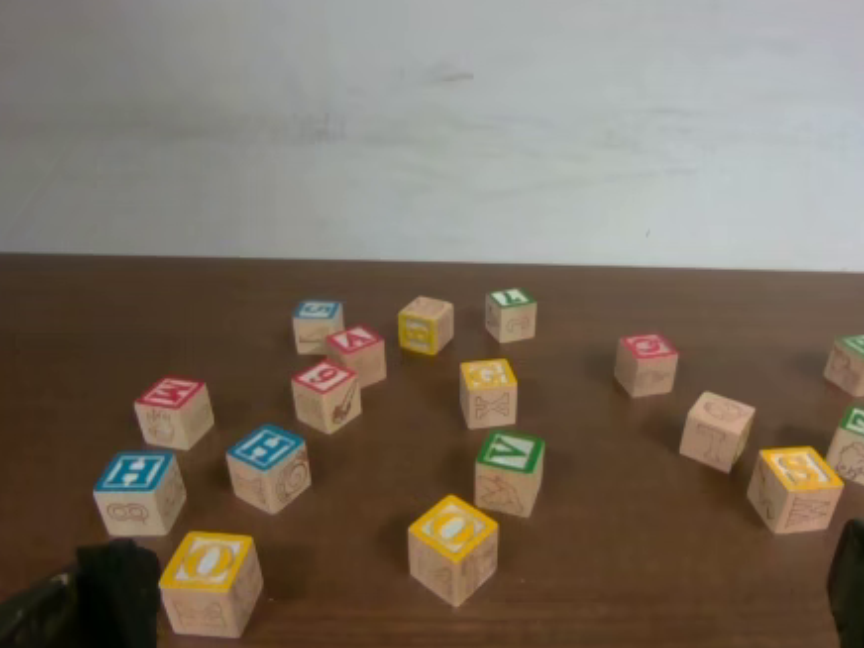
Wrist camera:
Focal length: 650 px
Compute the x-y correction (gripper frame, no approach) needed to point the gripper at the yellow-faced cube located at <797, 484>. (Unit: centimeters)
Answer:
16.3 right, 13.2 down
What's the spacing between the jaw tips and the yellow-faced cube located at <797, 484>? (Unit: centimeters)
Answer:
28.1
